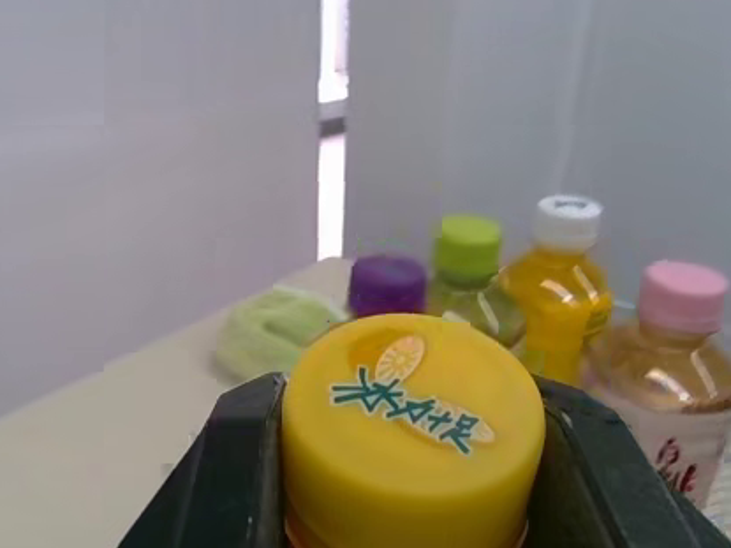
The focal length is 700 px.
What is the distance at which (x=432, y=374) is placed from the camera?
87 mm

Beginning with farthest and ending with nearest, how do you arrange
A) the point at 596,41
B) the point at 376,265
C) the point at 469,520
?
the point at 596,41, the point at 376,265, the point at 469,520

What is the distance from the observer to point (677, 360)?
0.318m

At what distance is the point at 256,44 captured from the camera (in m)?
1.010

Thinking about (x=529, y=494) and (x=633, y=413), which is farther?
(x=633, y=413)

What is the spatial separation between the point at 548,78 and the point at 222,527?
951 millimetres

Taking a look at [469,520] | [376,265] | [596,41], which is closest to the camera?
[469,520]

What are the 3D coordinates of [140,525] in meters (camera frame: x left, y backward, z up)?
(0.021, -0.063, -0.024)

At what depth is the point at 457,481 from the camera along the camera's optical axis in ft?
0.237

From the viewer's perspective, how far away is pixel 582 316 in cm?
34.6

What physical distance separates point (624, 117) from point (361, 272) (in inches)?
29.57

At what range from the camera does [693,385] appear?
12.33 inches

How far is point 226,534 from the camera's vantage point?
61mm

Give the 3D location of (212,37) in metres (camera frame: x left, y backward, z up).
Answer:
(0.206, -0.943, 0.315)

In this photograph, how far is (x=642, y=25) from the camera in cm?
88.2

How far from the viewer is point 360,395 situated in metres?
0.083

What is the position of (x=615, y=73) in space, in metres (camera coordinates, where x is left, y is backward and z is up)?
(-0.315, -0.907, 0.252)

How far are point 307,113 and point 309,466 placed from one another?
1.108 metres

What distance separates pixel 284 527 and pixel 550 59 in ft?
3.067

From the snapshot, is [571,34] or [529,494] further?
[571,34]

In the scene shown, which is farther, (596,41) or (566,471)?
(596,41)

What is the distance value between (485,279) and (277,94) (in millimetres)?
800
